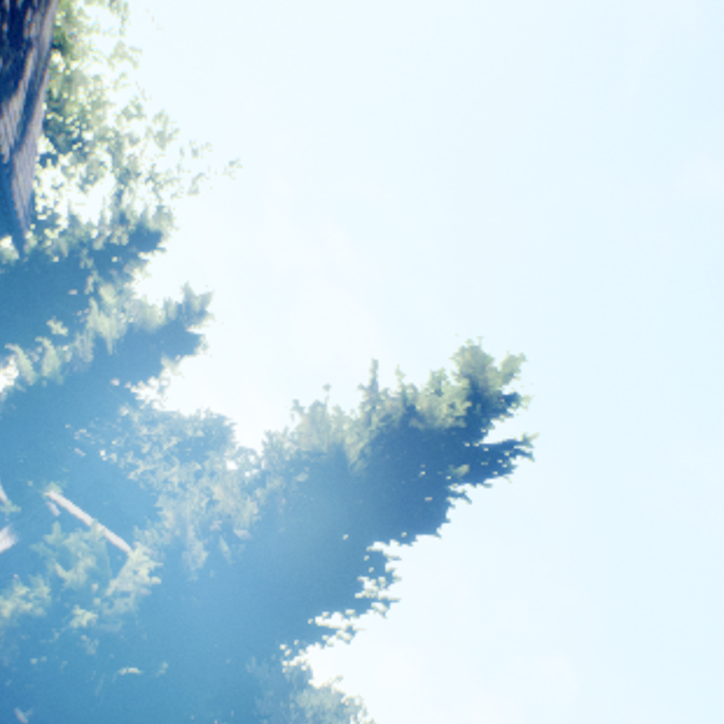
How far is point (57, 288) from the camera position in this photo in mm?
56743

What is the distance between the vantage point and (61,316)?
58598 mm

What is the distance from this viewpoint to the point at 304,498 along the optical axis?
18.1 metres

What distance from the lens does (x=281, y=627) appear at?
1608 centimetres

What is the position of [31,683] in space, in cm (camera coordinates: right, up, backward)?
(-728, -711, -1478)

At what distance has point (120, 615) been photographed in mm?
15366

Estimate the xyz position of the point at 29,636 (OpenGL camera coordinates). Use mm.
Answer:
(-7718, -6390, -15684)

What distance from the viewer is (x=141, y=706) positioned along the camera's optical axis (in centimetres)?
1455

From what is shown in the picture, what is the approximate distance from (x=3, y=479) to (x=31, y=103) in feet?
66.9

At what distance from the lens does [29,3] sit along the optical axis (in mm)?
14999

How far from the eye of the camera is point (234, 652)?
53.6ft

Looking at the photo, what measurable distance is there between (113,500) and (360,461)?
106 feet

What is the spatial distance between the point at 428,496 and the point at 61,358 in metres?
21.1

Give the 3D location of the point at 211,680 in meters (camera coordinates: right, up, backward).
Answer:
(-3.30, -7.03, -15.28)

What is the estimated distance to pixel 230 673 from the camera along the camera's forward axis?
50.9 ft
